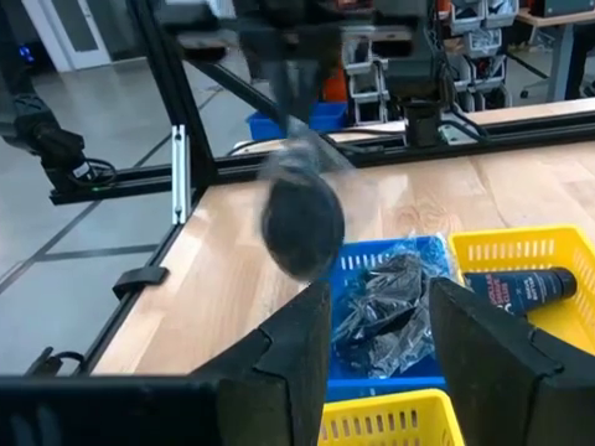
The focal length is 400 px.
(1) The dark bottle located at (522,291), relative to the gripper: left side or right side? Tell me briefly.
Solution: Right for the dark bottle located at (522,291).
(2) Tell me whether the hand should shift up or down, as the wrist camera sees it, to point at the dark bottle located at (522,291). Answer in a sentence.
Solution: Camera frame says down.
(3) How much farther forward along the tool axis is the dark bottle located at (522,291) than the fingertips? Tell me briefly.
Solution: Approximately 189 millimetres.
